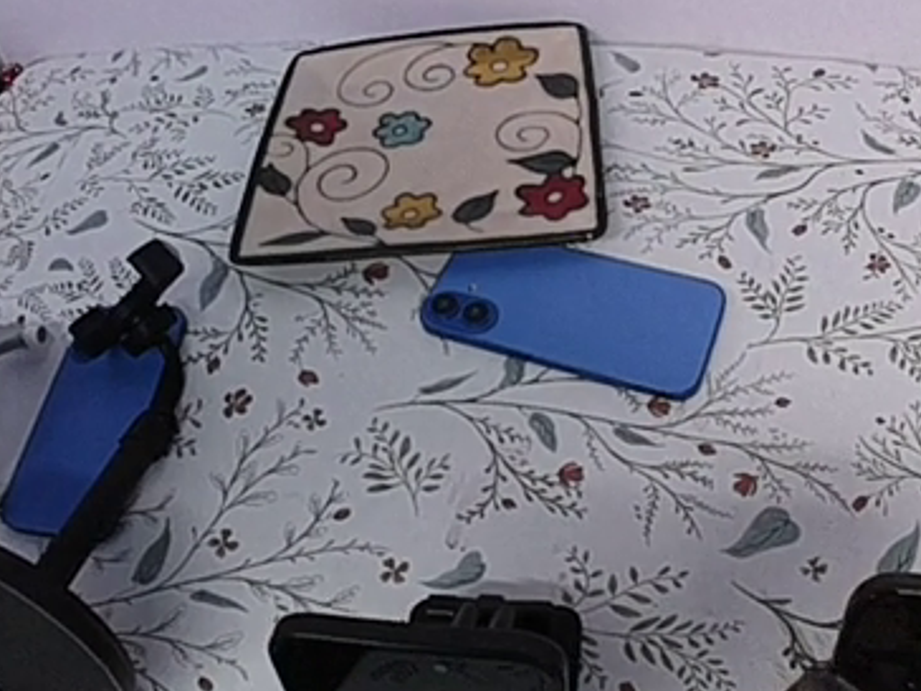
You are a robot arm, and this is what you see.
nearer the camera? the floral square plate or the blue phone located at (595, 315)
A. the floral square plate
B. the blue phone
B.
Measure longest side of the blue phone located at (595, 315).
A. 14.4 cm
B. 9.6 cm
A.
